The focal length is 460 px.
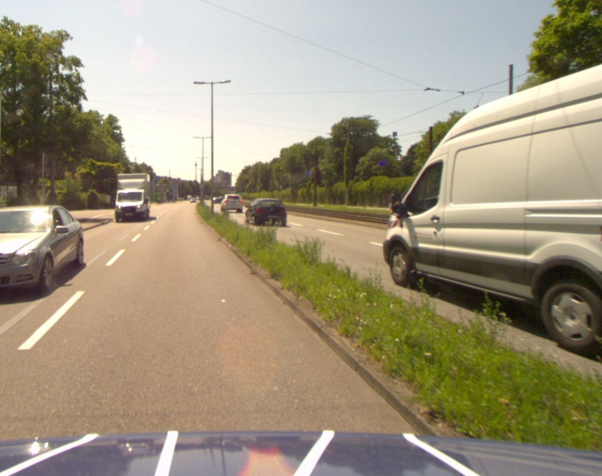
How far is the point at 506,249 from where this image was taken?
5.91 m

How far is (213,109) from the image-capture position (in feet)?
91.2

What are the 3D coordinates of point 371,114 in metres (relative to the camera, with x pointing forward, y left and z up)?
(79.07, -10.10, 20.07)

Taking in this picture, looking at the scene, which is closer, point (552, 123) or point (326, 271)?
point (552, 123)

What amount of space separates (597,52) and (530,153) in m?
26.5

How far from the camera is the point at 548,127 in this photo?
5382 mm

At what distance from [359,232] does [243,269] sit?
10665mm

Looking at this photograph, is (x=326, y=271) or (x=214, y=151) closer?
(x=326, y=271)

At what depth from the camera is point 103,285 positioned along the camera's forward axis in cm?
819

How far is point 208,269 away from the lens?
951 centimetres

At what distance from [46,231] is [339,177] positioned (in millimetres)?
70448

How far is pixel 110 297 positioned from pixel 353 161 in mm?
70628

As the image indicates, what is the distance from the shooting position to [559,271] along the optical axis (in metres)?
5.27

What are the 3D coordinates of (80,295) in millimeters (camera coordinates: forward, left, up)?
(7303, 3795, -1020)

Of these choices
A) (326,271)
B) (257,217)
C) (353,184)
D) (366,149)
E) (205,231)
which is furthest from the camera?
(366,149)

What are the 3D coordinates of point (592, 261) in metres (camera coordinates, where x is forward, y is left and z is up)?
(4.88, -2.37, -0.17)

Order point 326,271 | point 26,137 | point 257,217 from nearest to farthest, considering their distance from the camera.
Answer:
point 326,271
point 257,217
point 26,137

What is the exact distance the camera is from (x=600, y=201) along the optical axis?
4.81 m

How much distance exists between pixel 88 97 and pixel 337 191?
45.5 m

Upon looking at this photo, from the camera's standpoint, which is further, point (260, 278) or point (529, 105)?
point (260, 278)

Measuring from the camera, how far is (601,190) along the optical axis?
4.80 meters

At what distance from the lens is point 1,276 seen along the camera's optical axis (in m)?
6.10

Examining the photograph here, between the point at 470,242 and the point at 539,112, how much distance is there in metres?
1.71
